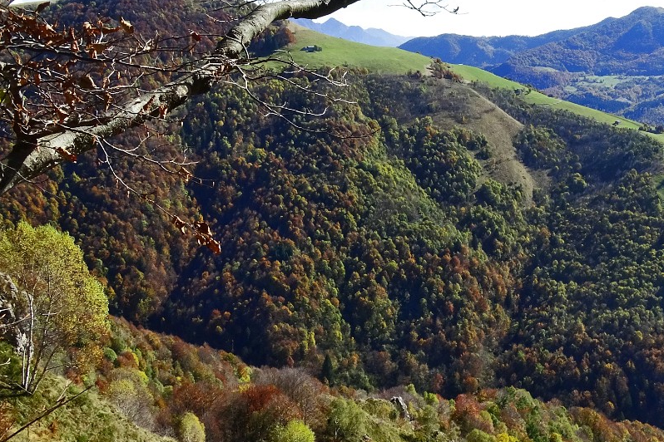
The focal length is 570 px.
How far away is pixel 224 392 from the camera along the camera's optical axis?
48468 mm

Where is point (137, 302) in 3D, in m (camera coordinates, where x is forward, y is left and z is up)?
(79.26, 24.54, -10.52)

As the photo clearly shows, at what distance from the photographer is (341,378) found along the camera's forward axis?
233 ft

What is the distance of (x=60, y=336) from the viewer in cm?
2604

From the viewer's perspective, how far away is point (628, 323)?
65381mm

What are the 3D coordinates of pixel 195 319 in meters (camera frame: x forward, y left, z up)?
(78.64, 17.25, -12.78)

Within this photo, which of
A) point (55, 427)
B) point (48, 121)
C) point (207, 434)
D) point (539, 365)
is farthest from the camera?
point (539, 365)

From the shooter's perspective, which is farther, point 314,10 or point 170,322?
point 170,322

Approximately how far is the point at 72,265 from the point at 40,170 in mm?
35867

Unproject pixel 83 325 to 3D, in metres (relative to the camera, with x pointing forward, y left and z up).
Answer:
(32.23, 12.61, -5.37)

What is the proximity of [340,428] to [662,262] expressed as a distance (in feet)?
169

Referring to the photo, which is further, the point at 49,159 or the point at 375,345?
the point at 375,345

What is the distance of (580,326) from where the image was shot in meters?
69.0

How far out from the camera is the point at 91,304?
35526 mm

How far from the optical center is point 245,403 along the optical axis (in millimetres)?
40745

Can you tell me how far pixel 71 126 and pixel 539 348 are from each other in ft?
250

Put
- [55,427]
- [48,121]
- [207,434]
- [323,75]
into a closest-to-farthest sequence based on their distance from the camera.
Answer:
[48,121]
[323,75]
[55,427]
[207,434]

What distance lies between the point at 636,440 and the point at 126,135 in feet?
237

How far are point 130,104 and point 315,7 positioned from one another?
4.04ft

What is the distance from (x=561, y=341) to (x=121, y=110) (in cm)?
7578

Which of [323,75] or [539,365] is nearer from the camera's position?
[323,75]

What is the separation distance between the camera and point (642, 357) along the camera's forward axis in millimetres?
64060

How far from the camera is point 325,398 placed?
150 ft
